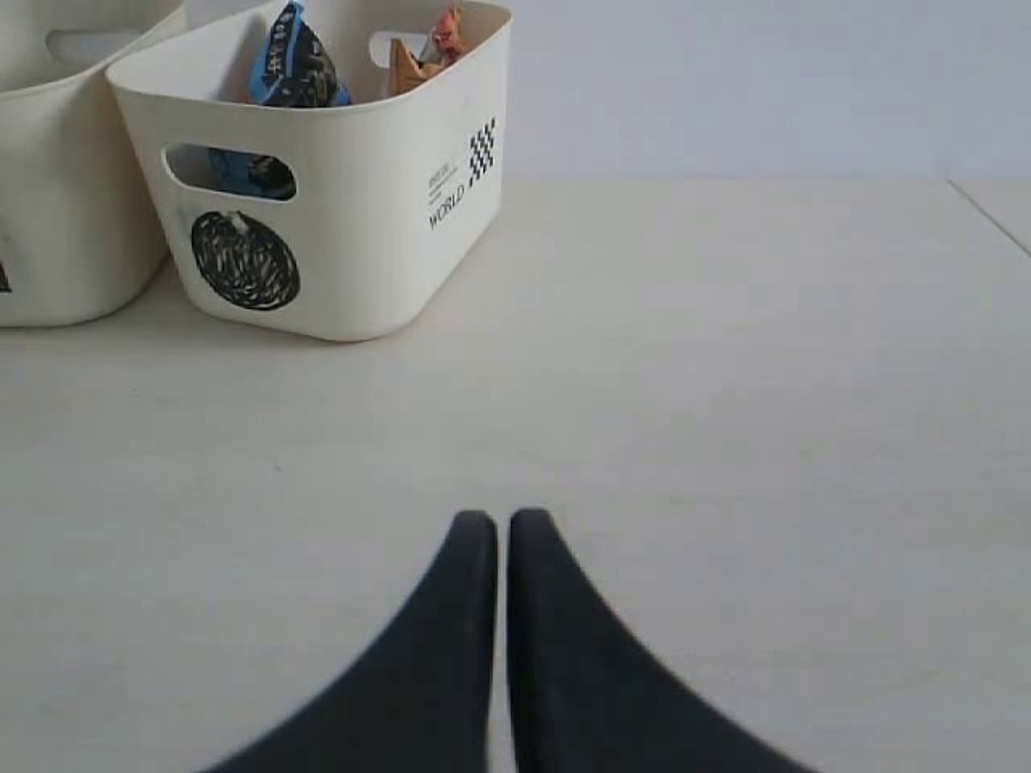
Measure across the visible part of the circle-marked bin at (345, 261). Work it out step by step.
Physical size ≈ 23.0 cm
Opposite edges: (145, 170), (500, 170)
Size in pixels = 500 - 145 = 355 px
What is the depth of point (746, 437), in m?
0.400
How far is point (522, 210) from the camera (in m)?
0.617
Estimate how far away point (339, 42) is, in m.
0.589
